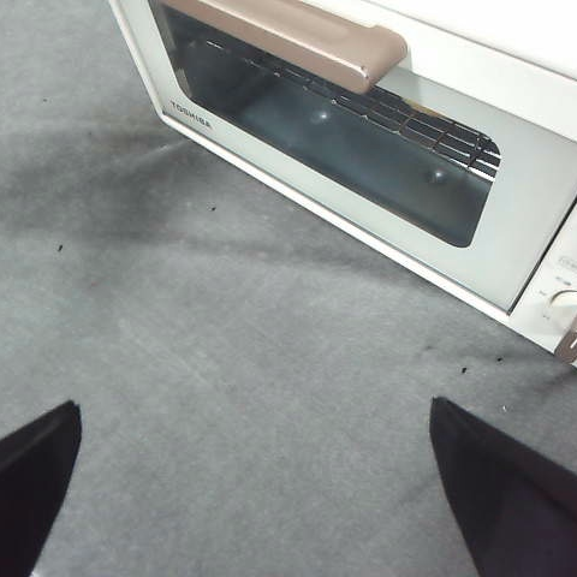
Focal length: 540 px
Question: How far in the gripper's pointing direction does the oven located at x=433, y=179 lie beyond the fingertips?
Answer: Estimated 28.4 centimeters.

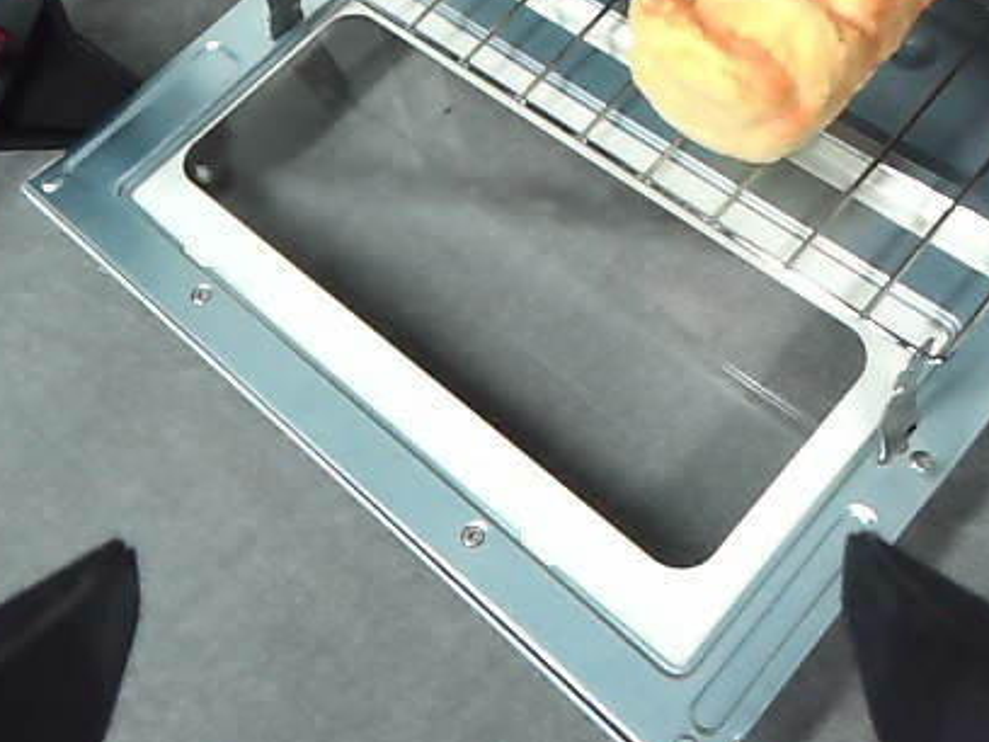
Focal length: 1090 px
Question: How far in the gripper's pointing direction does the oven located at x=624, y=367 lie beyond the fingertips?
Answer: Estimated 22.8 centimeters.

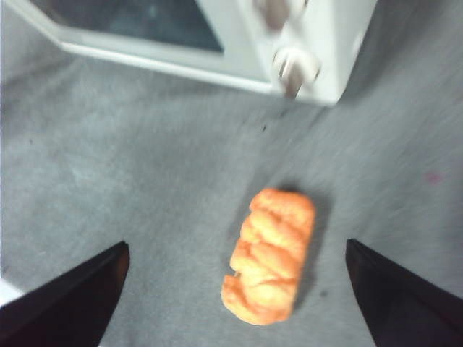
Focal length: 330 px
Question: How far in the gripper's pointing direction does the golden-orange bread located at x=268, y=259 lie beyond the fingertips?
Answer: Estimated 10.6 centimeters.

